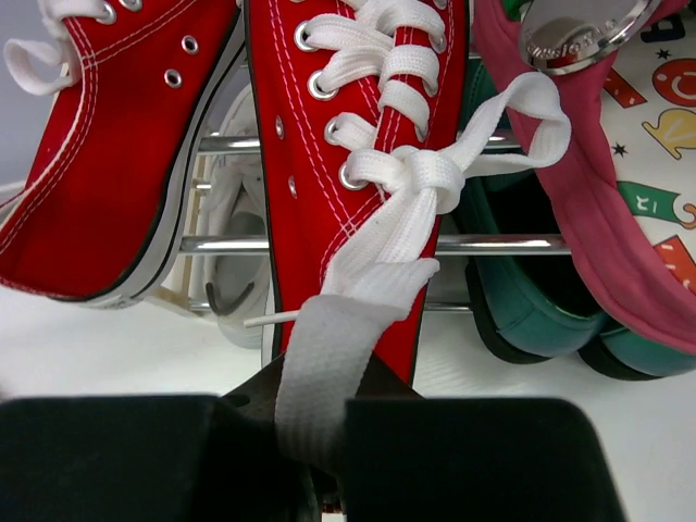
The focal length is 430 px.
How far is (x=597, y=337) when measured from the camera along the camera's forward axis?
0.983ft

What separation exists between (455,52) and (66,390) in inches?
16.73

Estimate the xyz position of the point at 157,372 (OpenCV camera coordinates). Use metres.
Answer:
(-0.174, 0.098, 0.386)

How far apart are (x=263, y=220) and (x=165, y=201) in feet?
0.393

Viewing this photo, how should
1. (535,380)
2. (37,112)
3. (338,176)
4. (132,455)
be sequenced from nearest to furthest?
(132,455) < (338,176) < (535,380) < (37,112)

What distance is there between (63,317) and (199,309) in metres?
0.146

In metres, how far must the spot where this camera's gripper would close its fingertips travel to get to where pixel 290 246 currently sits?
0.031

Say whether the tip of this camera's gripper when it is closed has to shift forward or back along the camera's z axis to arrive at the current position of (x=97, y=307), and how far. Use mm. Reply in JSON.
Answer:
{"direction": "forward", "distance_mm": 38}

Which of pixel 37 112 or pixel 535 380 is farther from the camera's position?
pixel 37 112

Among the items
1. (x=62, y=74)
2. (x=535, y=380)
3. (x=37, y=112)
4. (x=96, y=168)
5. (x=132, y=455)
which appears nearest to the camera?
(x=132, y=455)

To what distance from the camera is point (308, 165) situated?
0.449 ft

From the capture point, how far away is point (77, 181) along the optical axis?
0.526 ft

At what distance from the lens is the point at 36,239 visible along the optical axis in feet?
0.493

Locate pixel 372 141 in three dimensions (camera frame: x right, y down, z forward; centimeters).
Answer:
(0.7, -3.8, 13.4)

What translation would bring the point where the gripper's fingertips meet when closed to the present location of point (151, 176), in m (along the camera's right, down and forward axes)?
(-0.080, -0.057, 0.034)

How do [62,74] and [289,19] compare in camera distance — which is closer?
[289,19]

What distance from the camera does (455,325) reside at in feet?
1.237

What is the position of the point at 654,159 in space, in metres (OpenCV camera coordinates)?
(0.118, -0.041, 0.164)

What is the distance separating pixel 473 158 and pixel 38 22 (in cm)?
35.8

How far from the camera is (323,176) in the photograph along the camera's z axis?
5.30 inches

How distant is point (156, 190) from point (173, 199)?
1.1cm

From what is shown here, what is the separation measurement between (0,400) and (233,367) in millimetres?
218

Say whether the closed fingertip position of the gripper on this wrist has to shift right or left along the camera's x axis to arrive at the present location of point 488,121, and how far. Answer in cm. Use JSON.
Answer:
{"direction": "right", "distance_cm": 4.5}

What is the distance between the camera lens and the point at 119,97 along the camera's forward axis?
171 millimetres

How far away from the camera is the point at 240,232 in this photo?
1.028 ft

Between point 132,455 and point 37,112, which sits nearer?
point 132,455

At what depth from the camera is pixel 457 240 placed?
20.3cm
